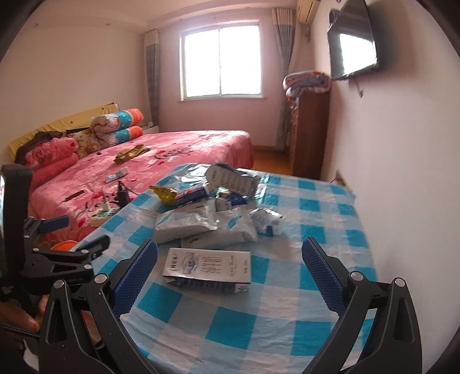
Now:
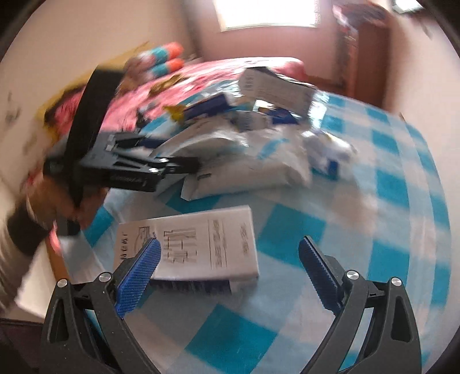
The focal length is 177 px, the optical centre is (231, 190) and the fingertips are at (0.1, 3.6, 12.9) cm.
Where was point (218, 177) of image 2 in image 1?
[203, 240]
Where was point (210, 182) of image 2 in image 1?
[198, 243]
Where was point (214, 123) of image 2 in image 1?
[199, 209]
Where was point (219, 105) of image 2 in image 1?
[200, 195]
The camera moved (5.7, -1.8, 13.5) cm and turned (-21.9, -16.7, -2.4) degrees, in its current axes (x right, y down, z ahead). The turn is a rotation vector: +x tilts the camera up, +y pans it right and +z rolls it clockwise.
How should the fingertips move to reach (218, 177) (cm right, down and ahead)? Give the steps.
Match in image 1: (203, 240)
Lens distortion: small
With the camera's turn undone = (203, 240) rotated by (21.9, 16.7, 2.4) degrees = (255, 170)
Disparity in x = 255 - 218 = 37 px
Pixels from centre = 255 - 231 = 24 px
Depth = (focal length * move right - pixels from centre * move ahead) / disparity = (177 * 5.7 - 24 * 13.5) / 37 = (1008.9 - 324) / 37 = 684.9 / 37 = 18.5 cm
Right of the camera = (x - centre x) * depth / focal length = (218 - 231) * 18.5 / 177 = -1.4 cm
Down from the camera = (y - centre y) * depth / focal length = (177 - 190) * 18.5 / 177 = -1.4 cm
From the fingertips = (right, down, depth) - fingertips = (-1.4, -1.4, 18.5) - (0.1, 3.6, 12.9) = (-1.5, -5.0, 5.6) cm
Between the fingers? no
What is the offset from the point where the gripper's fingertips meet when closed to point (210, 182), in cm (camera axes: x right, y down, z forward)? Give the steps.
Match in image 1: (198, 243)
Lens distortion: small
With the camera's turn undone = (198, 243) rotated by (21.9, 16.7, 2.4) degrees = (250, 173)
Disparity in x = 250 - 210 = 40 px
Pixels from centre = 250 - 231 = 19 px
Depth = (focal length * move right - pixels from centre * move ahead) / disparity = (177 * 5.7 - 19 * 13.5) / 40 = (1008.9 - 256.5) / 40 = 752.4 / 40 = 18.8 cm
Right of the camera = (x - centre x) * depth / focal length = (210 - 231) * 18.8 / 177 = -2.2 cm
Down from the camera = (y - centre y) * depth / focal length = (182 - 190) * 18.8 / 177 = -0.8 cm
From the fingertips = (right, down, depth) - fingertips = (-2.2, -0.8, 18.8) - (0.1, 3.6, 12.9) = (-2.3, -4.4, 5.9) cm
Between the fingers? no
